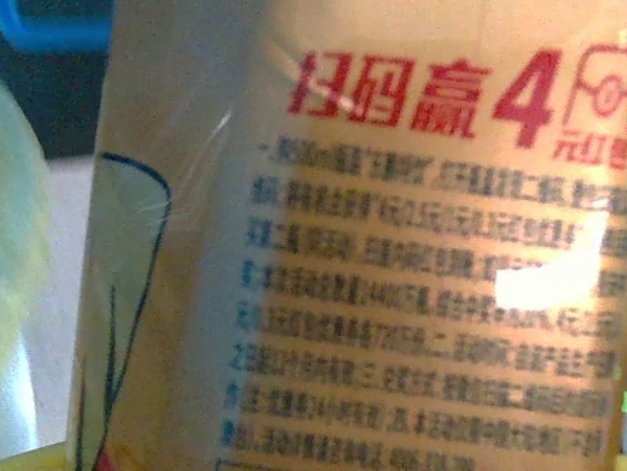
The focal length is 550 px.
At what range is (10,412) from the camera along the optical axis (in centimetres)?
25.5

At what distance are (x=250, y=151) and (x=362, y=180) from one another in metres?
0.01

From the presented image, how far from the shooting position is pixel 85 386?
0.06 meters

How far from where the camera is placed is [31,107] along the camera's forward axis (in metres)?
0.51

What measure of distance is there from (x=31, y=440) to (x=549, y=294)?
372 millimetres

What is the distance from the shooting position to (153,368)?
5.5cm

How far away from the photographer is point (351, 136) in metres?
0.05

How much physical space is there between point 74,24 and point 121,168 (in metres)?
0.49

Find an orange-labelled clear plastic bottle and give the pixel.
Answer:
[407,274]

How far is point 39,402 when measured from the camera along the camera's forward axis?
1.365ft

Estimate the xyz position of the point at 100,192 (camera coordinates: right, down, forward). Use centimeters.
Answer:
(-2.4, -0.5, 6.2)

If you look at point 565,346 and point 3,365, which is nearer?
point 565,346

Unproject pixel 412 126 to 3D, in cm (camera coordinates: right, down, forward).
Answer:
(0.9, -1.0, 5.2)

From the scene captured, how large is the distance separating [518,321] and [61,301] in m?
0.49

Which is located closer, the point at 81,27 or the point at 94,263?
the point at 94,263

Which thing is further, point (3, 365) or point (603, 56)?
point (3, 365)

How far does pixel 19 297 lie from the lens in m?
0.18

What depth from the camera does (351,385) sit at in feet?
0.17
